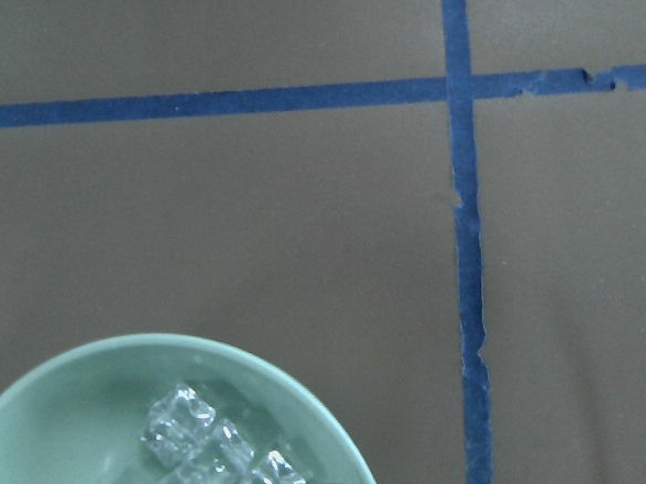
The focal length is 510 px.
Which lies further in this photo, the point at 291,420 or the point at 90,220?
the point at 90,220

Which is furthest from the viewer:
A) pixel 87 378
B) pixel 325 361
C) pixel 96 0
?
pixel 96 0

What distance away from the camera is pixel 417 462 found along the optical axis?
0.189 metres

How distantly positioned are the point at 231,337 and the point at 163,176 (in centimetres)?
7.1

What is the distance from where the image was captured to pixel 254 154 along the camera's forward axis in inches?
8.09

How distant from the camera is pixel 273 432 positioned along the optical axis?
0.598 ft

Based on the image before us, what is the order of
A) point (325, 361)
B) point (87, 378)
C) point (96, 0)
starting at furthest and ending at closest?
point (96, 0) > point (325, 361) > point (87, 378)

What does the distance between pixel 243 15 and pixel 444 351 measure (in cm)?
15.8

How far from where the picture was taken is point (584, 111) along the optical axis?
0.194 m

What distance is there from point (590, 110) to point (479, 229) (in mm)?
63

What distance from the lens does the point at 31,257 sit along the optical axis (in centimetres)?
21.0

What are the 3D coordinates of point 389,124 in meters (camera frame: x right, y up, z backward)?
(0.026, 0.046, -0.201)

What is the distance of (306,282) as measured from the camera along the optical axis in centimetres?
19.9

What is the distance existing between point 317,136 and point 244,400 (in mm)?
104

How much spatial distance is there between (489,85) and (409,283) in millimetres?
84

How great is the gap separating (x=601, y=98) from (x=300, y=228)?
12.6 cm

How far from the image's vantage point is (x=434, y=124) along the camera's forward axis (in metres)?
0.199

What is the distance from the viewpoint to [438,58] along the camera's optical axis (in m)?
0.202

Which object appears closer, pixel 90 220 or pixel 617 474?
pixel 617 474

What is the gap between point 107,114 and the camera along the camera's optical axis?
212 mm

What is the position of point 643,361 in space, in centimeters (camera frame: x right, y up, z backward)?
(11.7, -4.4, -18.5)

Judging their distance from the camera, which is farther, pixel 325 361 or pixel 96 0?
pixel 96 0

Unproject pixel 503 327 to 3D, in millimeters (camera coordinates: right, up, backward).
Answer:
(68, -32, -190)
